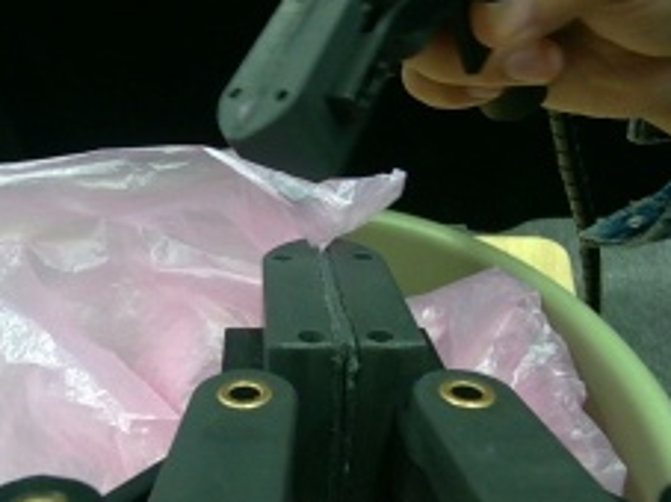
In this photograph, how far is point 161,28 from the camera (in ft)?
3.75

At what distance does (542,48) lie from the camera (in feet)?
0.65

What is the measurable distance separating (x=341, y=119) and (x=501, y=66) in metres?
0.08

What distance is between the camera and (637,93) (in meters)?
0.23

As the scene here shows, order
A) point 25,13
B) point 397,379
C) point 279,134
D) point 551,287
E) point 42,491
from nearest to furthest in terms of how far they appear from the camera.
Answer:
point 42,491 < point 397,379 < point 279,134 < point 551,287 < point 25,13

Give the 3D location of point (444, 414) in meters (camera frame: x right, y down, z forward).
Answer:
(0.012, 0.018, 0.071)

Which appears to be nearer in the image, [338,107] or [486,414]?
[486,414]

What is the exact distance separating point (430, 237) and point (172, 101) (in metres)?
1.12

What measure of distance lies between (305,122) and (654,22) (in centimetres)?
12.5

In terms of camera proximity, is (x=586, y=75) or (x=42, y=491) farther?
(x=586, y=75)

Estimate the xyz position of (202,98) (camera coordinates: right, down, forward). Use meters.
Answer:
(-0.255, -0.288, 1.215)

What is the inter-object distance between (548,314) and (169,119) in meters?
1.18

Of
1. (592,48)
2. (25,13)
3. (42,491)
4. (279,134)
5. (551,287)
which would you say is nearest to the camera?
(42,491)

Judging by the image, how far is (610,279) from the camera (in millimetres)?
1408

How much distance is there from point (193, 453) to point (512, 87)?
19.7 cm

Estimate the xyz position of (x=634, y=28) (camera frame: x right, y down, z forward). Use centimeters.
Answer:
(8.8, -6.6, 20.4)

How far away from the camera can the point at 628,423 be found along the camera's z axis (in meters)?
0.14

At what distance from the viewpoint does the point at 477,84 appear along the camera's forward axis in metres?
0.21

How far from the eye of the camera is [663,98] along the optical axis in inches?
9.30

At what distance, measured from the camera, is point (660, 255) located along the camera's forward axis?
1.46 meters

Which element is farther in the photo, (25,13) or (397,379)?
(25,13)

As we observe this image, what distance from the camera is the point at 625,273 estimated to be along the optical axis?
1420 mm

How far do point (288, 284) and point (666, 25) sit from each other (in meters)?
0.17
